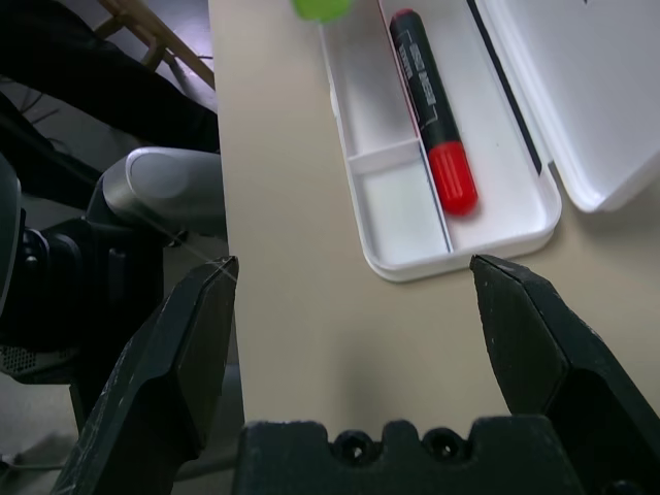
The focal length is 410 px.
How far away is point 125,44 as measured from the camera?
1.402 m

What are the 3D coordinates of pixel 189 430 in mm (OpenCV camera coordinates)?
(-29, 40, 87)

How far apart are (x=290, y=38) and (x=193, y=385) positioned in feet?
0.816

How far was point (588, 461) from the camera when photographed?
7.4 centimetres

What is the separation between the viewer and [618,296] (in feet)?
0.531

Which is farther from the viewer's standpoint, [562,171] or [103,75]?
[103,75]

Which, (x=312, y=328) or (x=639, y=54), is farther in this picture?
(x=312, y=328)

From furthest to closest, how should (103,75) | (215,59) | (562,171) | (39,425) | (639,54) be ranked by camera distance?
1. (39,425)
2. (103,75)
3. (215,59)
4. (562,171)
5. (639,54)

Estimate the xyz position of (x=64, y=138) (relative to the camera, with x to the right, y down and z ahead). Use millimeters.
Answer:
(-1014, -421, 1578)

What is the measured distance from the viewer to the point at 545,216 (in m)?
0.174

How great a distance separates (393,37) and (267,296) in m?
0.160

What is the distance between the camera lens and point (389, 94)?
22.8 cm

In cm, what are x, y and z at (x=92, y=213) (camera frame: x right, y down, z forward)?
(-23.3, -3.2, 40.7)

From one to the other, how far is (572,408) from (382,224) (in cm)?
13.0

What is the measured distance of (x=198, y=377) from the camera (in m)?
0.089

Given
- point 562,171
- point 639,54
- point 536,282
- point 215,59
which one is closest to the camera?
point 536,282

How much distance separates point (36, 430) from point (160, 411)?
1.424 metres

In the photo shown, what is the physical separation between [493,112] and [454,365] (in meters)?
0.124

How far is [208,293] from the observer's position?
0.326 feet

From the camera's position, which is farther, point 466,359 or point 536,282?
point 466,359

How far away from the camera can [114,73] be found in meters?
0.906

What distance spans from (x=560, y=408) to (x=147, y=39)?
4.711 feet

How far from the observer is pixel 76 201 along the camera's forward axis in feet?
3.293
